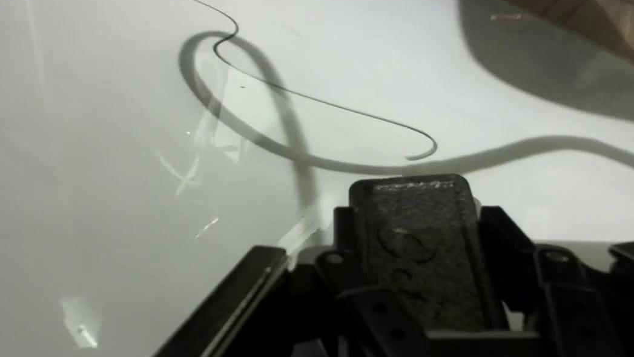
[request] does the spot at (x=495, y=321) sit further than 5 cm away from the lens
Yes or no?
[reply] Yes.
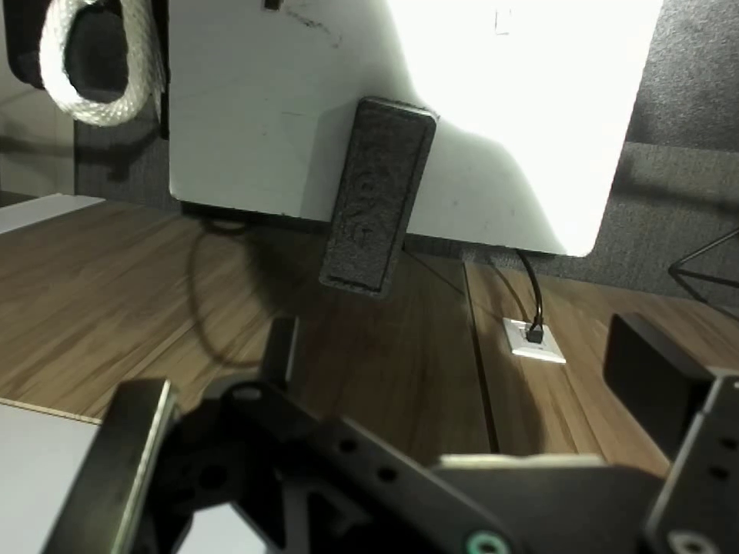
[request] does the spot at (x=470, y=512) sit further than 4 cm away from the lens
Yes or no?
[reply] Yes.
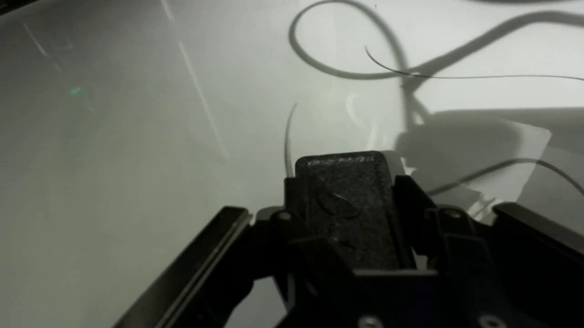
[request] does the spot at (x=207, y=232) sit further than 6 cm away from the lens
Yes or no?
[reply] Yes.
